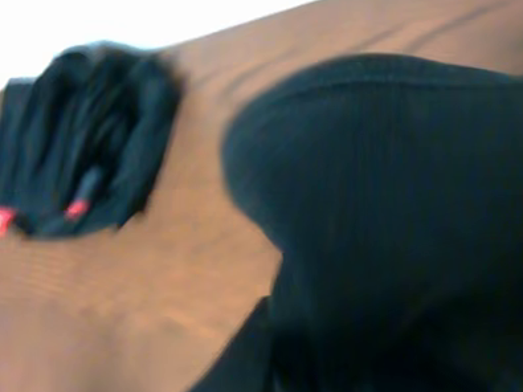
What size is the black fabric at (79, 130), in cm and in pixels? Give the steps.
Actual size ~ 24.2 cm
Endpoints: (42, 236), (110, 47)
Size in the image = sqrt((110 - 42)**2 + (236 - 47)**2) = 201 px
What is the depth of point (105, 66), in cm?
50.4
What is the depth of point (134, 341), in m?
0.427
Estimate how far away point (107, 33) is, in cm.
57.4
